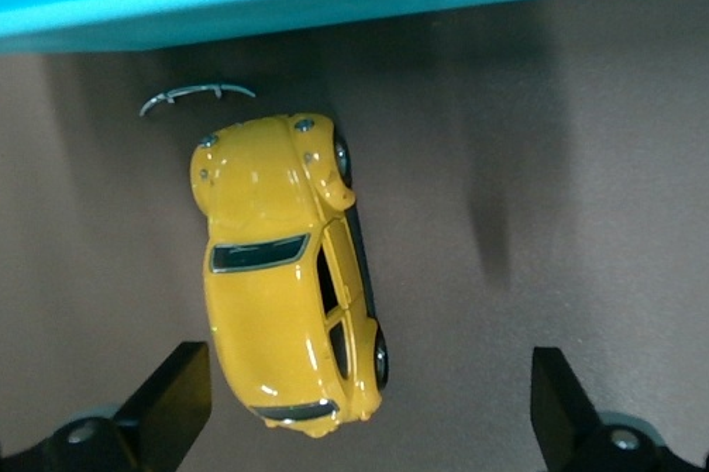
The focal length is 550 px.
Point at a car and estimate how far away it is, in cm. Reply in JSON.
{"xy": [299, 344], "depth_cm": 15.6}
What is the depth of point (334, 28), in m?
0.174
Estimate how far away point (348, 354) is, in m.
0.166
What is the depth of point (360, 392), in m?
0.170
